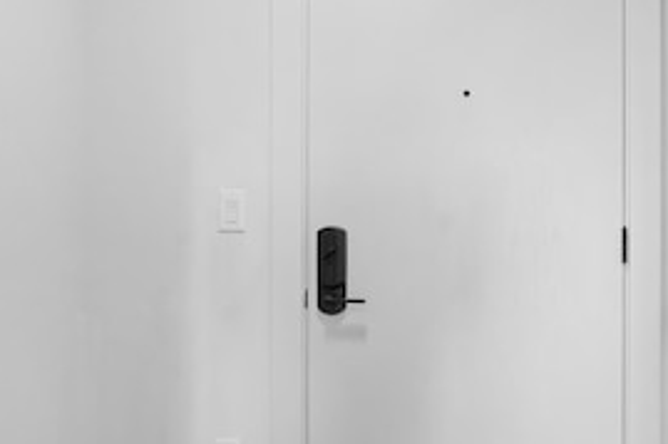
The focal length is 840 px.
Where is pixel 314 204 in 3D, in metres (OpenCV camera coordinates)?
(-0.05, -0.05, 2.44)

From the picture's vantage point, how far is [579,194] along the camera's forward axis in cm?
232

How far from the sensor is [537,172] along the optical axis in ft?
7.67

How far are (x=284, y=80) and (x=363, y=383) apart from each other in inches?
34.8

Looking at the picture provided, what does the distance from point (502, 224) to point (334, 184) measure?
0.49 meters

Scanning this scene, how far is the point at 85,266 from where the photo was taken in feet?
8.31

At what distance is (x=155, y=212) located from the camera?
2.51m

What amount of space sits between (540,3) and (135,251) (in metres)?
1.35

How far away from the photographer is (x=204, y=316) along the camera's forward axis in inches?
97.1

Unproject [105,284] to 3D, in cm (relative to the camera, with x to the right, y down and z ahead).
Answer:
(-63, 18, 252)

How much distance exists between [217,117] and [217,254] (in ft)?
1.27

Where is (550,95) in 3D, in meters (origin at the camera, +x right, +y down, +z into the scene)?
(0.62, -0.36, 2.34)

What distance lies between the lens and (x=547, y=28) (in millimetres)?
2354

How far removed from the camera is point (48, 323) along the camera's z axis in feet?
7.71

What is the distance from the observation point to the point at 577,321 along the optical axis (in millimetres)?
2303

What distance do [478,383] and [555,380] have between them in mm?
219

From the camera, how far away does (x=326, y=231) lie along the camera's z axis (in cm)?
237

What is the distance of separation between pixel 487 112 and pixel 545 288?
53 centimetres
